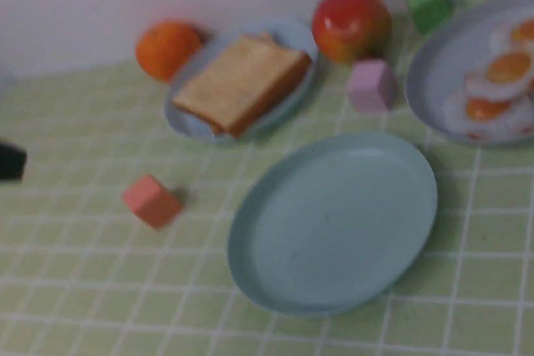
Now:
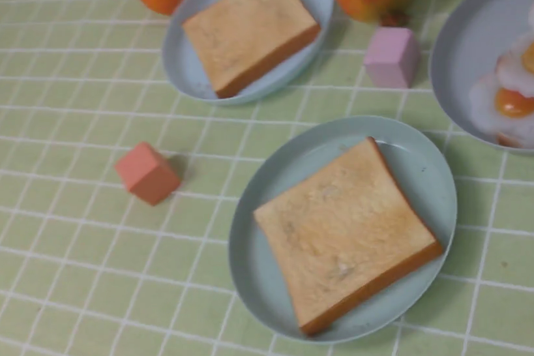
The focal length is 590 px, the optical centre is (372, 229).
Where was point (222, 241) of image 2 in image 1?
[221, 249]
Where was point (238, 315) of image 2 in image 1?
[237, 308]
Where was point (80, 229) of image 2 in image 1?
[85, 257]
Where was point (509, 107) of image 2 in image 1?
[479, 112]
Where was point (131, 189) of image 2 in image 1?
[136, 212]
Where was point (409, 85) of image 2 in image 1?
[388, 108]
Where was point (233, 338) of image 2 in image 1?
[233, 326]
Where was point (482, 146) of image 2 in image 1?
[457, 147]
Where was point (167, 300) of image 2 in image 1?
[167, 307]
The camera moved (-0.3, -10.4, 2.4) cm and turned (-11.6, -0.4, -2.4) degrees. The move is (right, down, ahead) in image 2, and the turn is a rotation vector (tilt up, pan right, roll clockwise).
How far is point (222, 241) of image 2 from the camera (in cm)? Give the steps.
Match in image 1: (221, 249)
Lens distortion: small
Corrected for the turn = (221, 249) rotated by (11.6, 0.4, 2.4) degrees = (225, 122)
Shift in y = 122 - 241 = -119 px
Pixels from centre = 122 - 229 = -107 px
Depth = (focal length * move down - pixels from centre * move ahead) / shift = (590 * (-10.4) - (-107) * 2.4) / (-119) = (-6136 - (-256.8)) / (-119) = -5879.2 / (-119) = 49.4 cm
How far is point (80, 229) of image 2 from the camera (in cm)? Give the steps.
Match in image 1: (85, 257)
Lens distortion: small
Corrected for the turn = (85, 257) rotated by (11.6, 0.4, 2.4) degrees = (88, 125)
Shift in y = 125 - 229 = -104 px
Pixels from centre = 125 - 229 = -104 px
Depth = (focal length * move down - pixels from centre * move ahead) / shift = (590 * (-10.4) - (-104) * 2.4) / (-104) = (-6136 - (-249.6)) / (-104) = -5886.4 / (-104) = 56.6 cm
